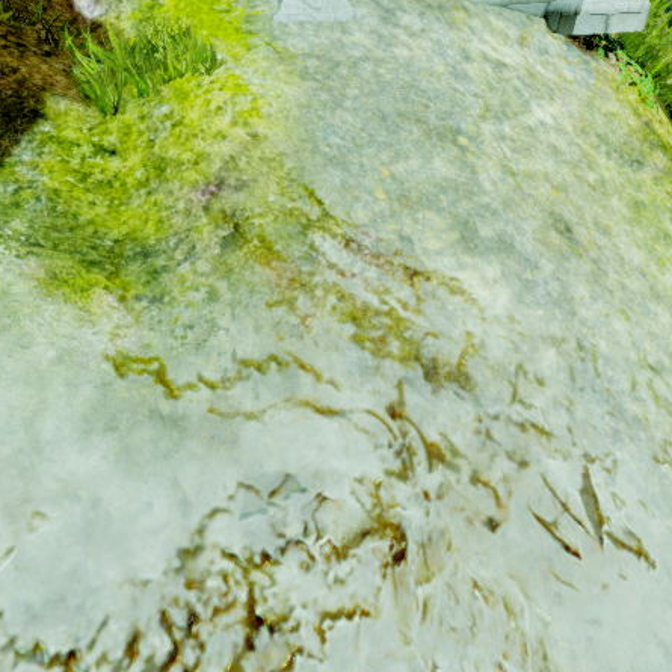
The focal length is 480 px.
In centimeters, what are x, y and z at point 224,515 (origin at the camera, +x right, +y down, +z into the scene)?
(-48, 78, 199)

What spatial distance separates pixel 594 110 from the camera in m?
4.24

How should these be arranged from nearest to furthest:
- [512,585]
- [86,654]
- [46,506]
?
[86,654], [46,506], [512,585]

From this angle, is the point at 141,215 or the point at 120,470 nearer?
the point at 120,470

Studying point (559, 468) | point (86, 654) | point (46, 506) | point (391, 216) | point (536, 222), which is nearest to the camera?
point (86, 654)

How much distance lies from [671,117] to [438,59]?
10.2 ft

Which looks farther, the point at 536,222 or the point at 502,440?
the point at 536,222

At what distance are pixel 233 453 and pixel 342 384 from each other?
61cm

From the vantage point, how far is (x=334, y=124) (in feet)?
10.1

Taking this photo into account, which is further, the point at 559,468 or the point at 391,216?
the point at 391,216

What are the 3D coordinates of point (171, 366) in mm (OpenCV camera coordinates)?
(-778, 153, 2247)

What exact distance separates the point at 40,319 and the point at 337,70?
8.25ft

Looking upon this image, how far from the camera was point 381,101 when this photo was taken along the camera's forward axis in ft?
10.9

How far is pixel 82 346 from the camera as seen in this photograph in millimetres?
2189

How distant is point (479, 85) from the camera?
376 centimetres

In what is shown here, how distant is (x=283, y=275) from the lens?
2507 millimetres

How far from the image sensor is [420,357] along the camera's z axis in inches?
96.8

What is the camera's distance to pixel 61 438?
6.49 feet

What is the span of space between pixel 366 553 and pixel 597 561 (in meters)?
1.09

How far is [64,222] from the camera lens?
8.05ft

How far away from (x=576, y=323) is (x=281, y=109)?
6.97 ft

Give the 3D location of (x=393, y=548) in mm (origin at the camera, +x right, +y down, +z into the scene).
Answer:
(251, 946, 2046)

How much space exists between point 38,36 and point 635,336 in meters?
3.99
